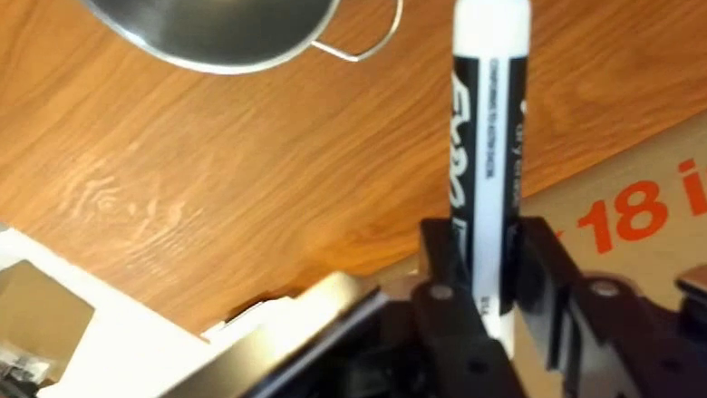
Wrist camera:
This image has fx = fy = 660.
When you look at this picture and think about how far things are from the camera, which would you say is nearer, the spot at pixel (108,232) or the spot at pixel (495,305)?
spot at pixel (495,305)
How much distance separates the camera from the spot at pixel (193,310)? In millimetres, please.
462
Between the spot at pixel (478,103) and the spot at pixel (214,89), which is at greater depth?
spot at pixel (214,89)
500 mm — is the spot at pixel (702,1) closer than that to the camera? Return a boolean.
true
